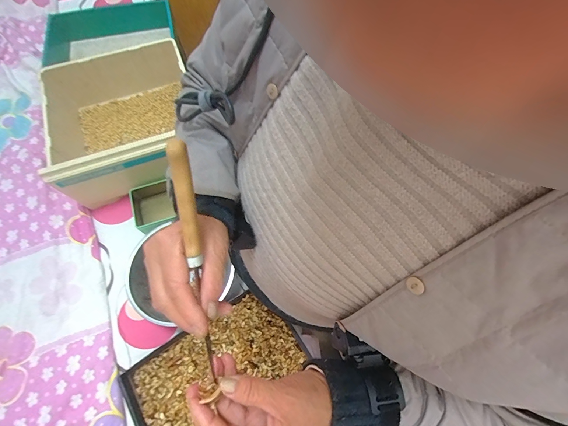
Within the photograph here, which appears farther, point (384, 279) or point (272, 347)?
point (272, 347)

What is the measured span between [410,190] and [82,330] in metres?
0.766

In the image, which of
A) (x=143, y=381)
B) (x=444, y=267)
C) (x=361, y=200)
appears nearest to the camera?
(x=444, y=267)

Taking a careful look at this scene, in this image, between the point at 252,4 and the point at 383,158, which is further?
the point at 252,4

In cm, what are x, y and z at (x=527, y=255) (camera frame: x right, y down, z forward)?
(12.9, 2.2, 14.4)

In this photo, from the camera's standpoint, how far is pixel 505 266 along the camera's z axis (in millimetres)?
150

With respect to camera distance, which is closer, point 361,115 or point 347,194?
point 361,115

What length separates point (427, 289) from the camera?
0.180m

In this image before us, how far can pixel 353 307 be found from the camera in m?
0.250

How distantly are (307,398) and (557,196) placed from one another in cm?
22.7

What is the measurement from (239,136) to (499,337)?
0.266m

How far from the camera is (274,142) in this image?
23.8cm

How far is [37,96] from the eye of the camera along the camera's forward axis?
2.909 feet

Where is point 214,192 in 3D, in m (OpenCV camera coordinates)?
(-0.074, -0.022, 0.288)

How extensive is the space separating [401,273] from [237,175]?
20.6cm

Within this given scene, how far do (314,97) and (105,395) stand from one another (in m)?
0.740

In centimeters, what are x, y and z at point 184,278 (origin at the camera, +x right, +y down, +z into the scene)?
(-7.9, 5.2, 21.8)

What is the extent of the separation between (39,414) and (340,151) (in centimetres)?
79.9

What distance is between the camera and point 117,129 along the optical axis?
33.93 inches

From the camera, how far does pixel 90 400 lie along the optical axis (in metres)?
0.583

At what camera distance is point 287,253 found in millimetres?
265

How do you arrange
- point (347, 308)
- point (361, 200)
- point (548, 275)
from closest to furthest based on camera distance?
1. point (548, 275)
2. point (361, 200)
3. point (347, 308)

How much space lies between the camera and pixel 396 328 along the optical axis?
21.2cm
